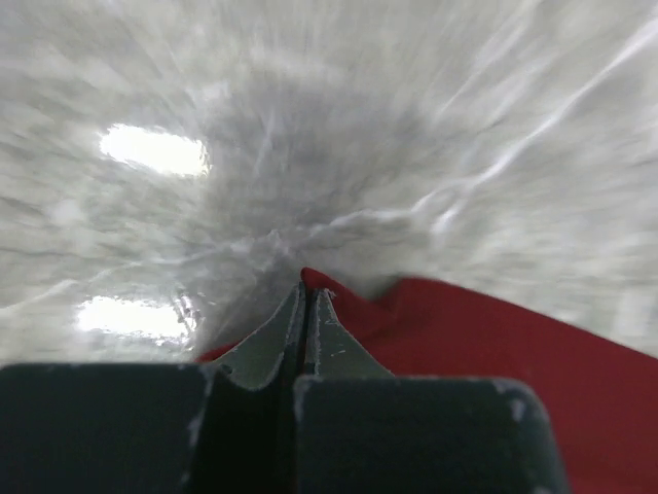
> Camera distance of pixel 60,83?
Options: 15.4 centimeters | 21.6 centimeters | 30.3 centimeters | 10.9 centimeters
15.4 centimeters
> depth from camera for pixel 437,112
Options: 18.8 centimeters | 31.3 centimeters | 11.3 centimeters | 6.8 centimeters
18.8 centimeters
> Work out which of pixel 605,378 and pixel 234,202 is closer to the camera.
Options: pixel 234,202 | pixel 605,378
pixel 234,202
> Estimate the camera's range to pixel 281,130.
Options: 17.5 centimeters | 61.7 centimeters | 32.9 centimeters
17.5 centimeters
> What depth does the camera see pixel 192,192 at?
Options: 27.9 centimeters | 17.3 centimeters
17.3 centimeters
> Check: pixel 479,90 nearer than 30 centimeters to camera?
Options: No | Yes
Yes
